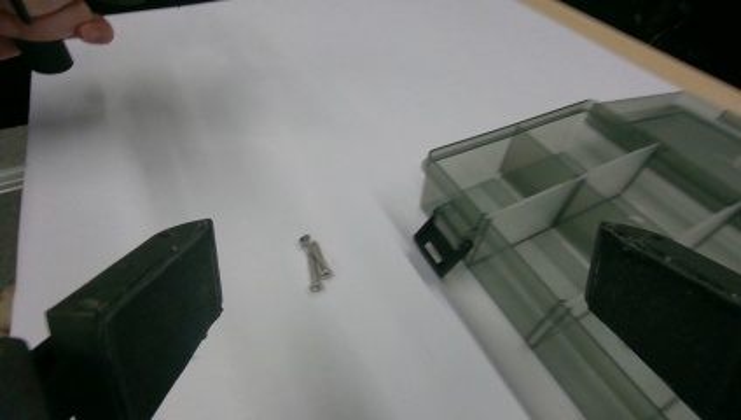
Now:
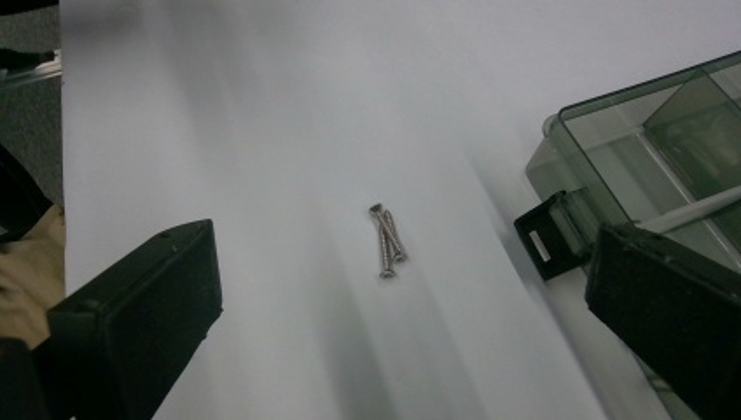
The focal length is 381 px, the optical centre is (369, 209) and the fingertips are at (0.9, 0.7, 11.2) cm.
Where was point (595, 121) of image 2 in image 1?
[461, 164]
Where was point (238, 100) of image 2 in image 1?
[187, 167]
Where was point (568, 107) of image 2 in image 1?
[434, 150]
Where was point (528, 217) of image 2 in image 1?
[422, 232]
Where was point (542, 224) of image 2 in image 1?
[433, 235]
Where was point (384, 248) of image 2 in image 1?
[313, 269]
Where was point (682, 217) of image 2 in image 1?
[524, 216]
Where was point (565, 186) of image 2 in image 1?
[441, 202]
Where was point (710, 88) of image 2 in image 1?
[534, 142]
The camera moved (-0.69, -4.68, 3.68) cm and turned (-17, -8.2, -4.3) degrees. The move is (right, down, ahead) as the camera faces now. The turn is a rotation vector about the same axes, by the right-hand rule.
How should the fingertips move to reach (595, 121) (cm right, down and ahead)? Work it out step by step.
In image 1: (461, 164)
Lens distortion: small
Without the rotation = (461, 164) rotated by (17, 8.2, 4.3) degrees = (540, 46)
Disparity in y = 46 - 121 = -75 px
Pixels from centre = 46 - 209 = -163 px
Depth = (focal length × move down - pixels from centre × move ahead) / disparity = (381 × (-4.68) - (-163) × 3.68) / (-75) = (-1783.08 - (-599.84)) / (-75) = -1183.24 / (-75) = 15.8 cm
Right of the camera = (x - centre x) × depth / focal length = (595 - 369) × 15.8 / 381 = 9.4 cm
Down from the camera = (y - centre y) × depth / focal length = (121 - 209) × 15.8 / 381 = -3.6 cm
From the fingertips = (right, down, depth) - fingertips = (9.4, -3.6, 15.8) - (0.9, 0.7, 11.2) = (8.5, -4.3, 4.6) cm
Would the fingertips close on that exact spot? no
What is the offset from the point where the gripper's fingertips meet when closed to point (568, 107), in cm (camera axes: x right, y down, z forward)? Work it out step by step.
In image 1: (434, 150)
Lens distortion: small
Without the rotation = (434, 150) rotated by (17, 8.2, 4.3) degrees = (511, 28)
Disparity in y = 28 - 107 = -79 px
Pixels from centre = 28 - 209 = -181 px
Depth = (focal length × move down - pixels from centre × move ahead) / disparity = (381 × (-4.68) - (-181) × 3.68) / (-79) = (-1783.08 - (-666.08)) / (-79) = -1117 / (-79) = 14.1 cm
Right of the camera = (x - centre x) × depth / focal length = (568 - 369) × 14.1 / 381 = 7.4 cm
Down from the camera = (y - centre y) × depth / focal length = (107 - 209) × 14.1 / 381 = -3.8 cm
From the fingertips = (right, down, depth) - fingertips = (7.4, -3.8, 14.1) - (0.9, 0.7, 11.2) = (6.5, -4.5, 2.9) cm
Would the fingertips close on that exact spot? no
